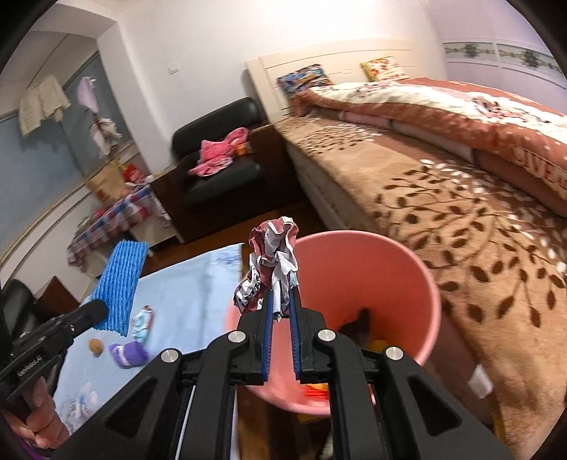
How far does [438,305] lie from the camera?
153mm

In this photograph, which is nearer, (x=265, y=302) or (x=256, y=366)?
(x=256, y=366)

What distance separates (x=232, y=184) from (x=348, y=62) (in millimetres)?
1490

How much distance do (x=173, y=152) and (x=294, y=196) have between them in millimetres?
1211

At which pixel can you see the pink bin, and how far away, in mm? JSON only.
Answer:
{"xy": [418, 283], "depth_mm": 194}

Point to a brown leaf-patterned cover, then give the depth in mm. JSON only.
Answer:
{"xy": [461, 219], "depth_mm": 227}

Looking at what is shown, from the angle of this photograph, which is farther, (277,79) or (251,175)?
(277,79)

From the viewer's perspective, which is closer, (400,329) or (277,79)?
(400,329)

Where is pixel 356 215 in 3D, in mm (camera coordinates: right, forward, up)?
(164, 463, 55)

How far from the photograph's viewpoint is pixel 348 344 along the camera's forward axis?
0.072 m

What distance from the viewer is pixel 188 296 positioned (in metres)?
0.330

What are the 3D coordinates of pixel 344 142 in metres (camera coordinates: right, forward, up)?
(0.198, 0.625, 0.312)

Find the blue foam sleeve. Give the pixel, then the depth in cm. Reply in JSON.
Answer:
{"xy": [121, 286], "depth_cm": 14.1}

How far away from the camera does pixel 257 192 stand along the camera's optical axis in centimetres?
134.8

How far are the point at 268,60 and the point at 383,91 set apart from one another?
4.402ft

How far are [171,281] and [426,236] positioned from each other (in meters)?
0.432

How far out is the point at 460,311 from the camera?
0.167 meters

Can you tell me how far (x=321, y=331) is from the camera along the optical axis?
0.259ft

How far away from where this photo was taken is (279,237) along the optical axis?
0.131 m

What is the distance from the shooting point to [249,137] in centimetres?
116.2
